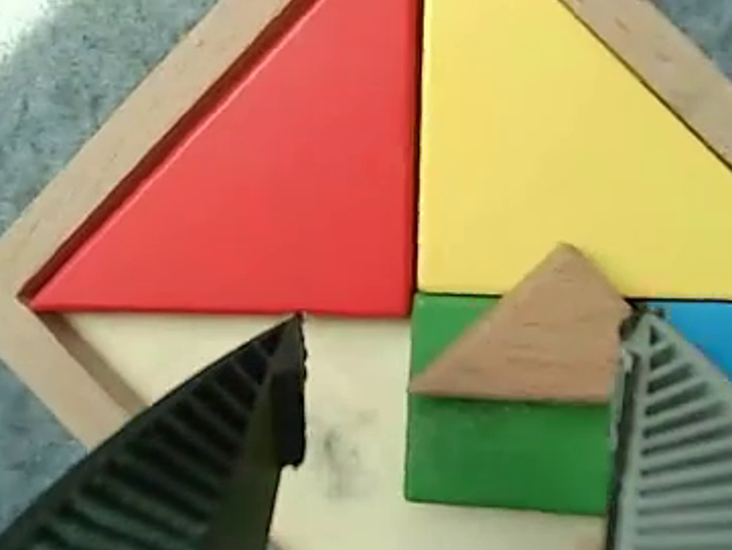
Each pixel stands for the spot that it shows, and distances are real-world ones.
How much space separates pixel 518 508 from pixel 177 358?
0.066m

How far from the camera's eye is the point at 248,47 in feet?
0.506

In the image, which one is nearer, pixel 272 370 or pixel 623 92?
pixel 272 370

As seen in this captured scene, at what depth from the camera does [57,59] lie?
167 mm

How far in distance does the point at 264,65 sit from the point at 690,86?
0.227ft

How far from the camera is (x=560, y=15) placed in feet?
0.478

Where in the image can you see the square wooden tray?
(189, 90)

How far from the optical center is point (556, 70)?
147 mm

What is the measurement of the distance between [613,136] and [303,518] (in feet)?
0.282

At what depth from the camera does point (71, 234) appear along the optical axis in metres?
0.163

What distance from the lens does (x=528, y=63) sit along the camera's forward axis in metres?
0.147

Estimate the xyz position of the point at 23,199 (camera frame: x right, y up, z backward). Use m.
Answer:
(-0.065, 0.014, -0.171)

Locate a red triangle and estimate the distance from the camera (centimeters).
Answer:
[309, 171], 15.3 centimeters

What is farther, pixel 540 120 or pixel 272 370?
pixel 540 120

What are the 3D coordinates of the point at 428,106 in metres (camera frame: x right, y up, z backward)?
(0.010, 0.028, -0.150)

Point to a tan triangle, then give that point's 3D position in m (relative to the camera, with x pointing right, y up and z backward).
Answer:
[528,331], at (0.026, -0.009, -0.150)

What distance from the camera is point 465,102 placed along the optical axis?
149 mm

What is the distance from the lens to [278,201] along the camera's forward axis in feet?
0.508

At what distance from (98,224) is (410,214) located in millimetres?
57
